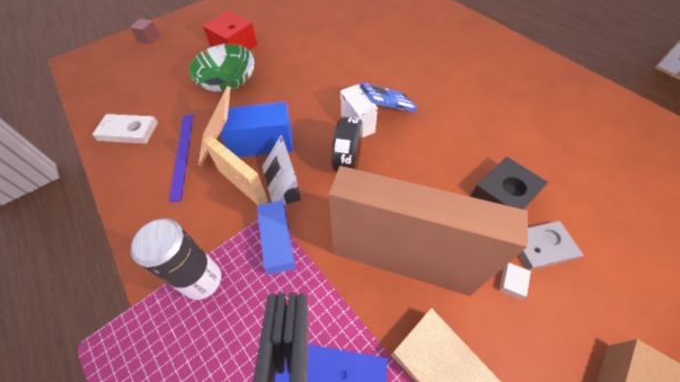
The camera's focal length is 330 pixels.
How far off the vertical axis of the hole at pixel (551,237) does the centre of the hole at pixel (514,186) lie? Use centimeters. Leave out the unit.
7.7
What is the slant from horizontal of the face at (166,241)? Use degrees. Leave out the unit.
0
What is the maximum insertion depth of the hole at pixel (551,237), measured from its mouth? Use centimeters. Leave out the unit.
0.6
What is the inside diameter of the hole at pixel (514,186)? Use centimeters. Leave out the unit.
3.2
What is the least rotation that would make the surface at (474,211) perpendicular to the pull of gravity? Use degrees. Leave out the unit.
0
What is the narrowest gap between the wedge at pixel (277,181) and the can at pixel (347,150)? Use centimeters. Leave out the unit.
5.8
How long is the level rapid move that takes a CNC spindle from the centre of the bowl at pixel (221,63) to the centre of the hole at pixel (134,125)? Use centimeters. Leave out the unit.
19.7
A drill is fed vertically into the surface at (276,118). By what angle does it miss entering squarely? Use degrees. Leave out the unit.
1
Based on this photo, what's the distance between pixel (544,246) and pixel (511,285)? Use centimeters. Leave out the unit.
7.6
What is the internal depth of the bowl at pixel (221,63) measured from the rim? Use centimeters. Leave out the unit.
4.1
